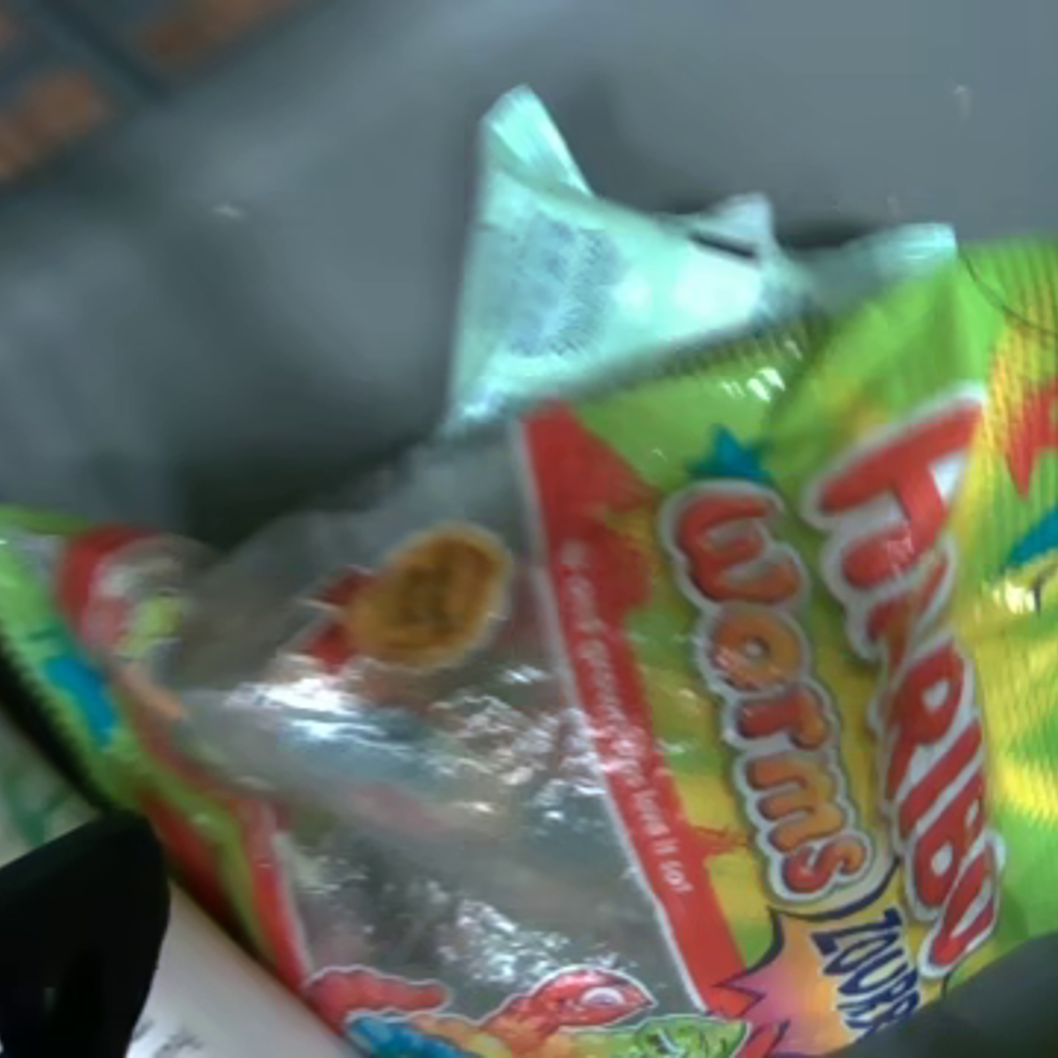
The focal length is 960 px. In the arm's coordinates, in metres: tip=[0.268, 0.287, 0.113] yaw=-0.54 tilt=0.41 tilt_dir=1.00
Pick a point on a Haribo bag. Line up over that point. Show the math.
Haribo bag: at (656, 700)
Where the gripper would land: (647, 766)
Offset right in the image ≈ 0.001 m
Offset up in the image ≈ 0.010 m
Image right, in the arm's axes = (cos(yaw), sin(yaw)) = (cos(-0.54), sin(-0.54)) = (0.858, -0.514)
Image up, in the arm's axes = (-sin(yaw), cos(yaw)) = (0.514, 0.858)
Move = offset right × image right + offset up × image up = 0.001 × (0.858, -0.514) + 0.010 × (0.514, 0.858) = (0.006, 0.008) m
Goal = tip + move = (0.268, 0.287) + (0.006, 0.008) = (0.274, 0.295) m
Length of the move = √(0.006² + 0.008²) = 0.010 m
Lined up already (within 0.02 m)? 0.010 < 0.02, so yes
